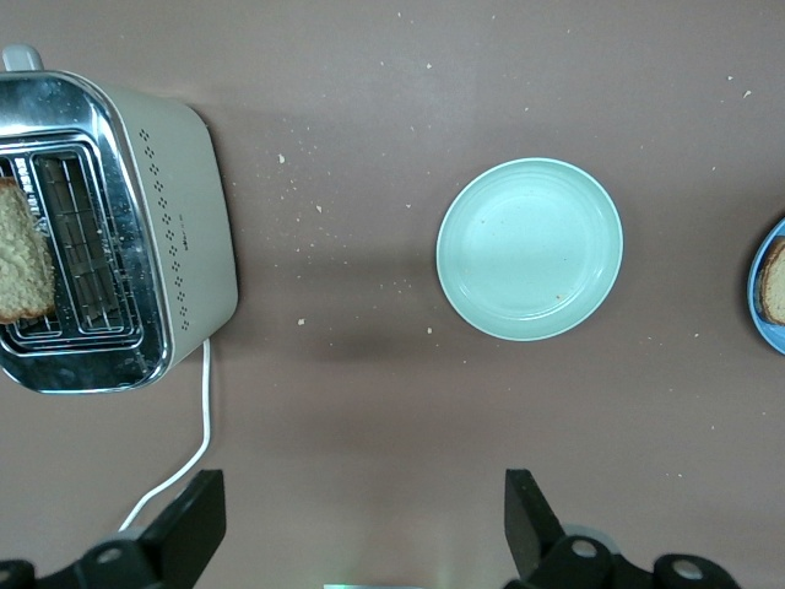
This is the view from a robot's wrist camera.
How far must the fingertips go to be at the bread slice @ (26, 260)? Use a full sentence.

The bread slice @ (26, 260) lies roughly 356 mm from the fingertips.

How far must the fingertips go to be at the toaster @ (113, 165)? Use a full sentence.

The toaster @ (113, 165) lies roughly 306 mm from the fingertips.

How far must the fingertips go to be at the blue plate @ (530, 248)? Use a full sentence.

The blue plate @ (530, 248) lies roughly 408 mm from the fingertips.

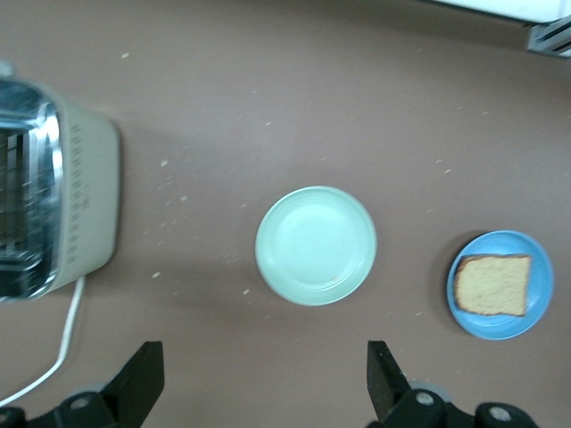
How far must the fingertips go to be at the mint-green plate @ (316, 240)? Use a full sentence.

The mint-green plate @ (316, 240) lies roughly 427 mm from the fingertips.

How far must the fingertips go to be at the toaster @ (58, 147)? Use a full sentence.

The toaster @ (58, 147) lies roughly 351 mm from the fingertips.

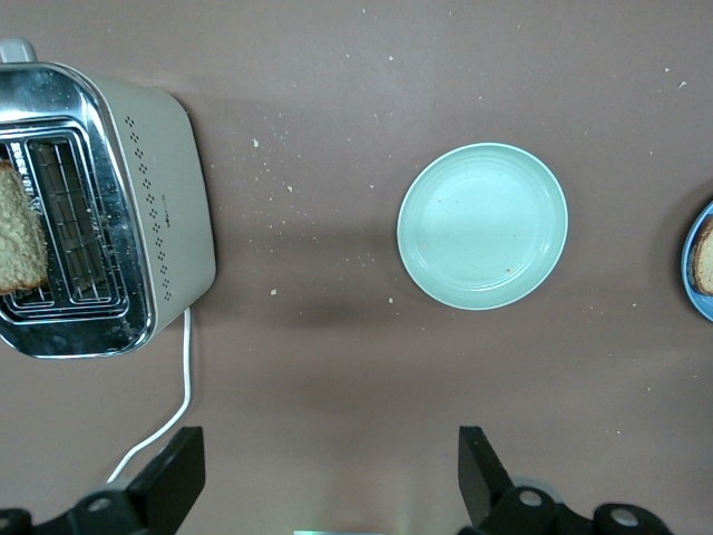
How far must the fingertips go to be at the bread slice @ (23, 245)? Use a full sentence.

The bread slice @ (23, 245) lies roughly 352 mm from the fingertips.

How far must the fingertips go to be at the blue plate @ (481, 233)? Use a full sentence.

The blue plate @ (481, 233) lies roughly 405 mm from the fingertips.

